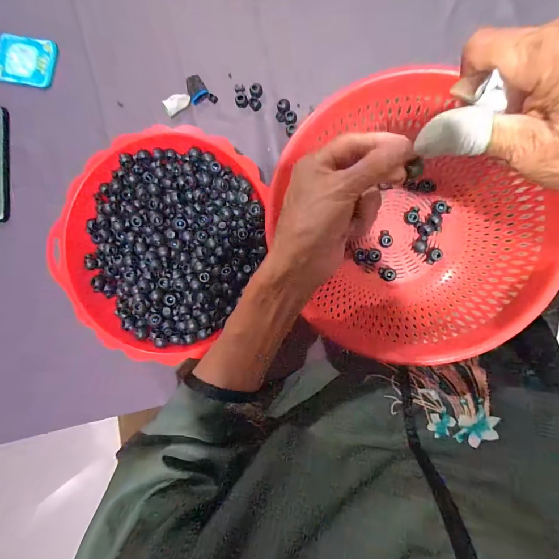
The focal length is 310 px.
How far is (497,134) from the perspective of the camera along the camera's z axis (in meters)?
0.148

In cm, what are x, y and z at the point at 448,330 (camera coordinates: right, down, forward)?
(16.4, 5.0, 30.6)

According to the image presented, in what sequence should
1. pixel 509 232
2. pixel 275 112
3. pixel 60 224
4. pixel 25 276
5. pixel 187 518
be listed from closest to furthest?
pixel 187 518
pixel 509 232
pixel 60 224
pixel 275 112
pixel 25 276

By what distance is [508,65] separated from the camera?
0.457 ft

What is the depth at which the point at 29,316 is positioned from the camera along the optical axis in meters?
0.626

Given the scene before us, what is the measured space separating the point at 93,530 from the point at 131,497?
1.04 inches

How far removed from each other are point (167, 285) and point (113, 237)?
0.286 feet

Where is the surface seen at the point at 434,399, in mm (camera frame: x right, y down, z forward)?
(148, 114, 300)

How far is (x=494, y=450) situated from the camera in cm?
25.5

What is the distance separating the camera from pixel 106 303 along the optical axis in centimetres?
36.8

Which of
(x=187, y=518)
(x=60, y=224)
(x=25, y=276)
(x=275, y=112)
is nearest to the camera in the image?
(x=187, y=518)

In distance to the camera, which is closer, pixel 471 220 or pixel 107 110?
pixel 471 220

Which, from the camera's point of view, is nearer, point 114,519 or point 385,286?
point 114,519

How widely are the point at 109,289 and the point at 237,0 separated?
0.393 meters

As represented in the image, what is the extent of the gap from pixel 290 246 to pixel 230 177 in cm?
17.5

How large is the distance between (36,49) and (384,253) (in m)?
0.544

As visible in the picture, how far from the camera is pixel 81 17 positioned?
16.44 inches

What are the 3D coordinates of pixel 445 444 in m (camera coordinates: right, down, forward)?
(0.147, 0.146, 0.279)

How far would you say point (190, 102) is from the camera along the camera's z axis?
0.404 metres

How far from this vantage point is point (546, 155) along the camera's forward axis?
14.3 centimetres

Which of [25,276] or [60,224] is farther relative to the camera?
[25,276]

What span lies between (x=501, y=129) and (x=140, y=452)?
303 millimetres

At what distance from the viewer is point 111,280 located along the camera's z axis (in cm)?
37.4
